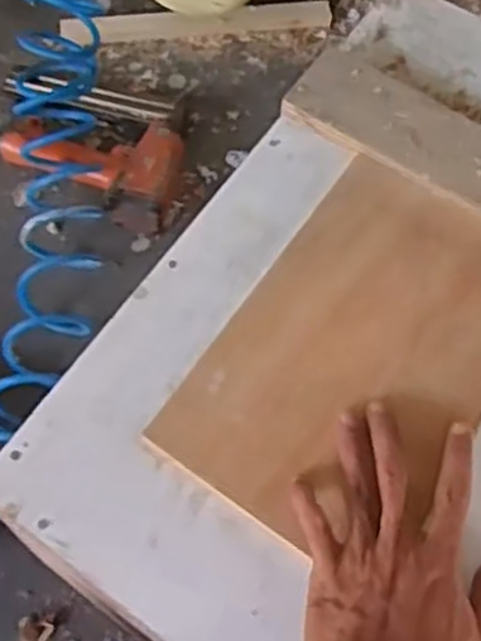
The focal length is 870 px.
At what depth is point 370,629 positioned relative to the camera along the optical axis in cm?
48.8

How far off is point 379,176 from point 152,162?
0.996 feet

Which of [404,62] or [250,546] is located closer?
[250,546]

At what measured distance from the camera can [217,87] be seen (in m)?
0.99

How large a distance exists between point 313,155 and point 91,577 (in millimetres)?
342

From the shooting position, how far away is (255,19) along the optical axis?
3.347ft

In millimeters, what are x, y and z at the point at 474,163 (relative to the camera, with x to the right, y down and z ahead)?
(179, -120, 656)

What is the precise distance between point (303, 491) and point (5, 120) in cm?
59.5

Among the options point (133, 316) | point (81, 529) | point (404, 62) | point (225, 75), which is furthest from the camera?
point (225, 75)

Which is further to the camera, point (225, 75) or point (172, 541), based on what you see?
point (225, 75)

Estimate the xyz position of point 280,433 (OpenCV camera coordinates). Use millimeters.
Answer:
(26, 72, 581)

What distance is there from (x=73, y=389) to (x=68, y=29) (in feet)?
1.82

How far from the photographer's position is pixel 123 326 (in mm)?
617

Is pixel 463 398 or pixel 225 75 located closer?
pixel 463 398

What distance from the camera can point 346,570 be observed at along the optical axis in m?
0.52

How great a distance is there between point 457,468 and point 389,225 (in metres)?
0.19

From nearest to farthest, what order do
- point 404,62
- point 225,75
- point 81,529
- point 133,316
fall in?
point 81,529, point 133,316, point 404,62, point 225,75

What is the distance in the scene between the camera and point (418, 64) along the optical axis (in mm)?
719

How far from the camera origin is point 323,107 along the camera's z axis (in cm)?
68.0

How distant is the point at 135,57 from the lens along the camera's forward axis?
99.2 cm

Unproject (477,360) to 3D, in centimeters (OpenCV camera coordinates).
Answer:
(16.1, 2.6, 59.9)

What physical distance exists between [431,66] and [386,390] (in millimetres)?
298

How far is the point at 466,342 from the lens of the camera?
1.984 ft
